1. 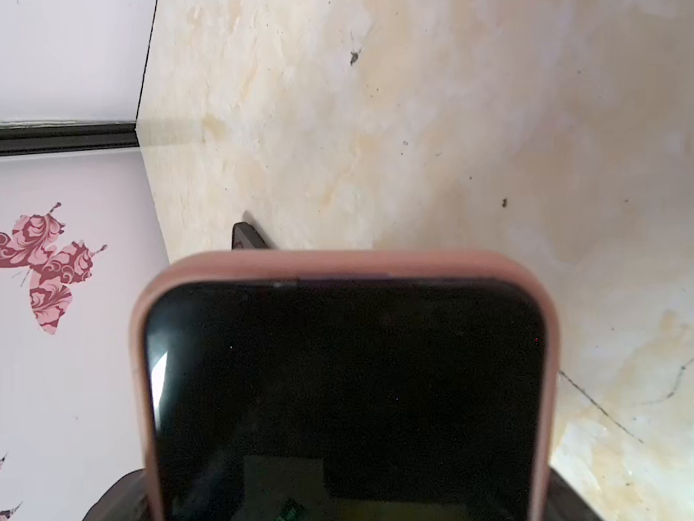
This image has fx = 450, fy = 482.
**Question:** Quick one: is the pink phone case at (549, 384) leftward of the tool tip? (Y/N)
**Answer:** N

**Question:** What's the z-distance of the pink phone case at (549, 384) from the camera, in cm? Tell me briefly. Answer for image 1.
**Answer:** 7.5 cm from the camera.

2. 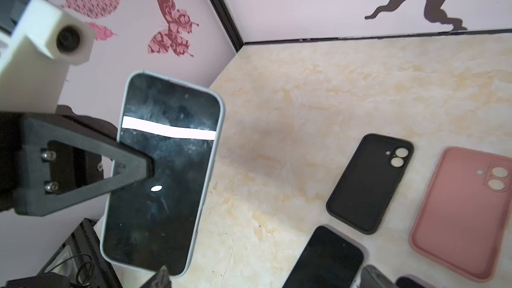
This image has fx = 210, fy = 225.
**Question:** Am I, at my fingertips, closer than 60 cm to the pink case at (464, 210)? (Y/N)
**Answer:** Y

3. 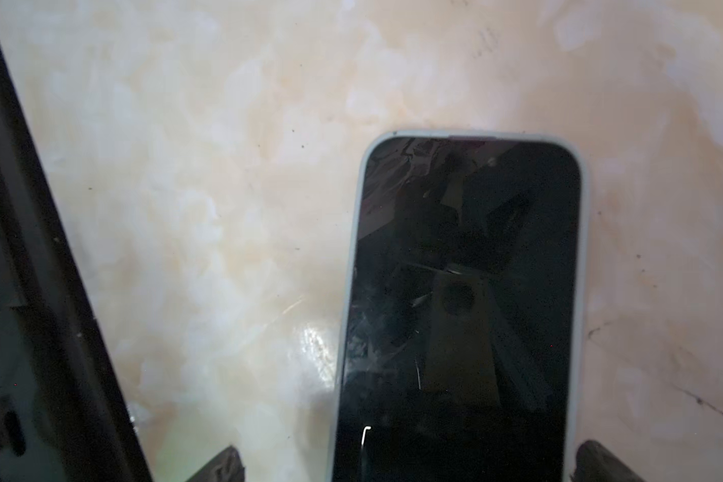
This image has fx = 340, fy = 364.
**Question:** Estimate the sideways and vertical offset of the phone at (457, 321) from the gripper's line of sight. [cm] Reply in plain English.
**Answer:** 1.7 cm to the right and 2.4 cm up, then it's aligned.

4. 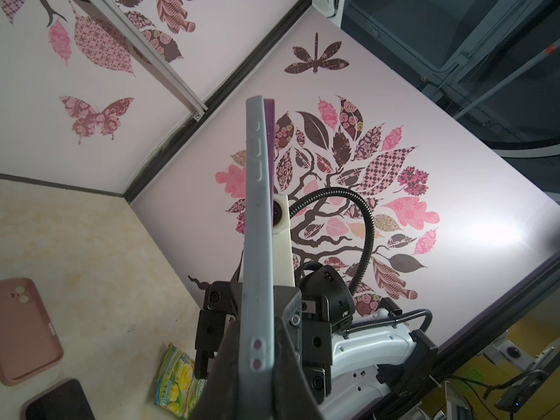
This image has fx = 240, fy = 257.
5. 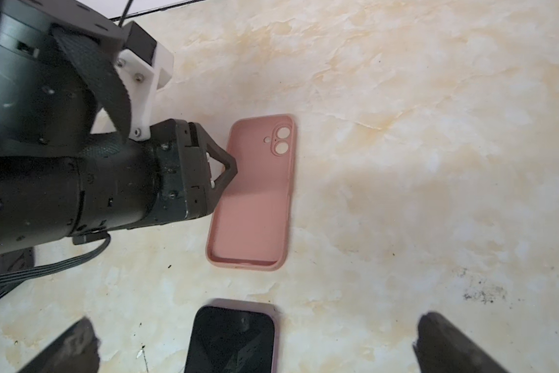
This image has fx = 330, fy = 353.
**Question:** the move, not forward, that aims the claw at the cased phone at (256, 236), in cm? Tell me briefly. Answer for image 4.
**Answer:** Slide 0.2 cm to the right and 3.7 cm up.

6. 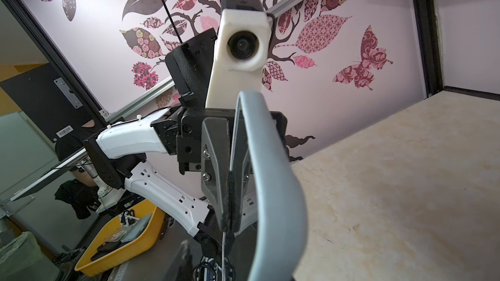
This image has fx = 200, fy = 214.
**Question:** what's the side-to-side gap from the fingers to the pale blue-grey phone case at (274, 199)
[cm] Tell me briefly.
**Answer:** It comes to 1.3 cm to the right.

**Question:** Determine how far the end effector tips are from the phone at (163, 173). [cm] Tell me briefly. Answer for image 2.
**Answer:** 11.1 cm away.

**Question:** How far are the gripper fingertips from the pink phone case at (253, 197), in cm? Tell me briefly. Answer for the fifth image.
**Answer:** The gap is 22.7 cm.

